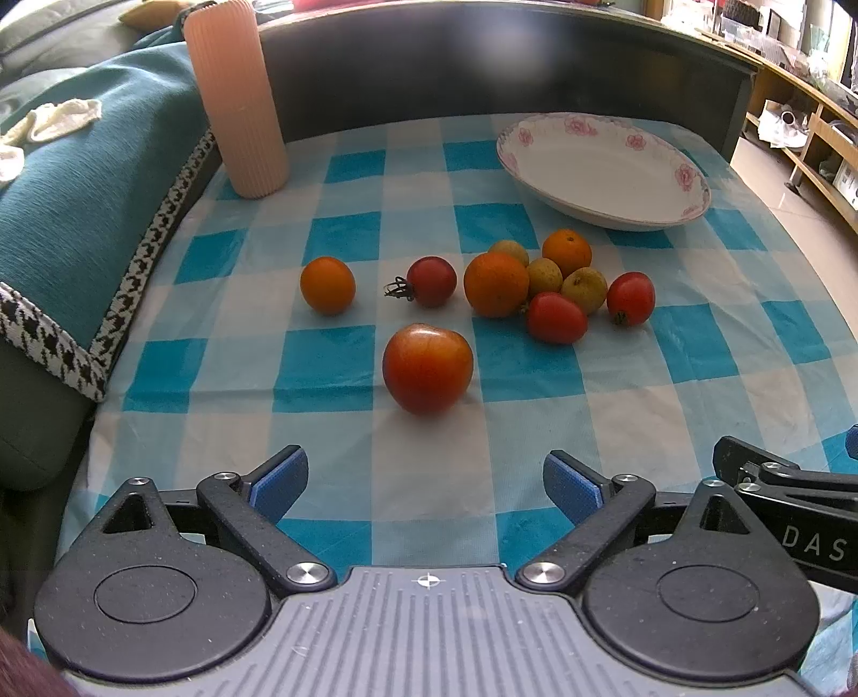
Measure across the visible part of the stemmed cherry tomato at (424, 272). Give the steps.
Real size ≈ 2.7 cm
Opposite edges: (416, 302), (429, 256)
Size in the image = √((429 - 416)² + (302 - 256)²) = 48 px
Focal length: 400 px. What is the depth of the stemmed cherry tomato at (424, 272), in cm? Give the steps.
Depth = focal length × real size / size in the image = 400 × 2.7 / 48 = 22.5 cm
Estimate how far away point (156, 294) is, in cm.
25.8
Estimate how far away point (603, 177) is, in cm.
29.8
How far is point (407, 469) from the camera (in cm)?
18.3
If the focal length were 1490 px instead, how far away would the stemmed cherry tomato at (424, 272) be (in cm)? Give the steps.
Depth = focal length × real size / size in the image = 1490 × 2.7 / 48 = 83.8 cm
